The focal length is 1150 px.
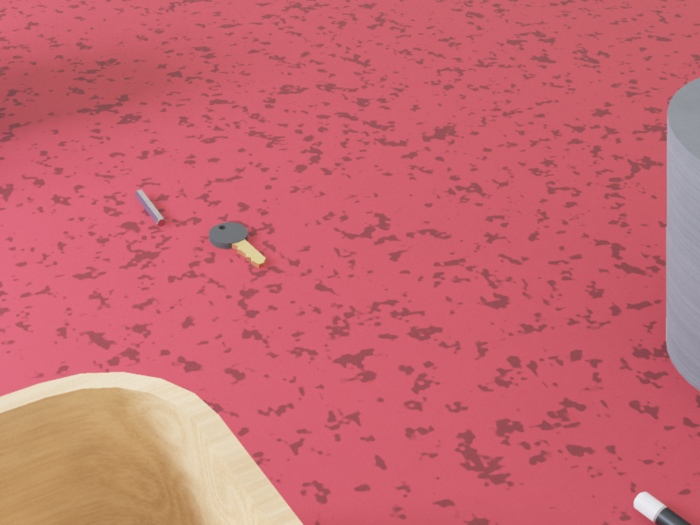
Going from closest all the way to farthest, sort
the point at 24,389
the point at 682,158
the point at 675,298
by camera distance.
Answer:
the point at 24,389
the point at 682,158
the point at 675,298

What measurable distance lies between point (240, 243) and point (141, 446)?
0.206 metres

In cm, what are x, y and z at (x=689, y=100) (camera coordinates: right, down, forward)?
(14.3, -6.9, 48.5)

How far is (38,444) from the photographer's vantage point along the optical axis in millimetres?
391

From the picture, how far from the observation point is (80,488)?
41.0cm

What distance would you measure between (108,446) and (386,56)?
0.459 meters

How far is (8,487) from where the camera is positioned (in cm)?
39.3

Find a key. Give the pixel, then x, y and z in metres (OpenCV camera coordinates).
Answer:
(235, 241), at (-0.059, -0.011, 0.593)

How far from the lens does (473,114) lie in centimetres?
72.6

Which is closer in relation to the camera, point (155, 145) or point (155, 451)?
point (155, 451)

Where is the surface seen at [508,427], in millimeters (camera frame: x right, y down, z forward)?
(67, 70, 485)

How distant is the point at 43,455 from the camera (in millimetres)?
394

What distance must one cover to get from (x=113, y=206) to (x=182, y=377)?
15.3cm

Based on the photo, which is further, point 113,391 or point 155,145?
point 155,145

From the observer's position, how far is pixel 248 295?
1.837 ft

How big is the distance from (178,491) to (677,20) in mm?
609

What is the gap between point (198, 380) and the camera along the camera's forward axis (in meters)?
0.506

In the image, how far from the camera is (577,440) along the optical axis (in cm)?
47.9
